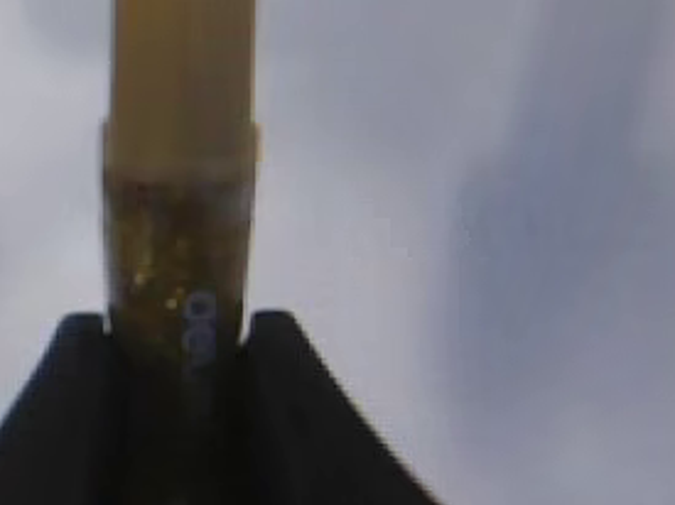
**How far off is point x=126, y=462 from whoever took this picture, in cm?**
Its depth is about 10.9cm.

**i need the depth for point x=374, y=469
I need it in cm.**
I'd estimate 9.1cm.

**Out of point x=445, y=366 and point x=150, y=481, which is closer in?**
That would be point x=150, y=481.

